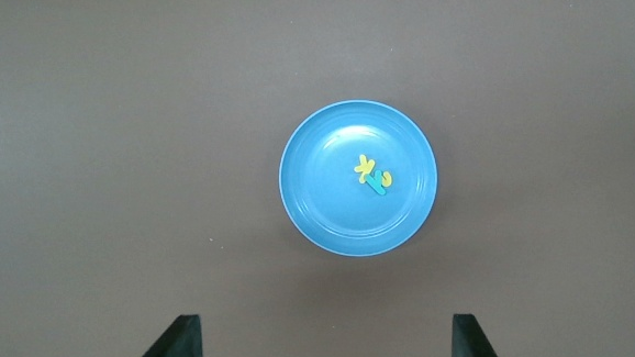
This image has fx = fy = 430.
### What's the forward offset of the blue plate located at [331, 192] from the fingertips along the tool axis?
38.9 centimeters

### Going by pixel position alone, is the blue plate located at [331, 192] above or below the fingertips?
above

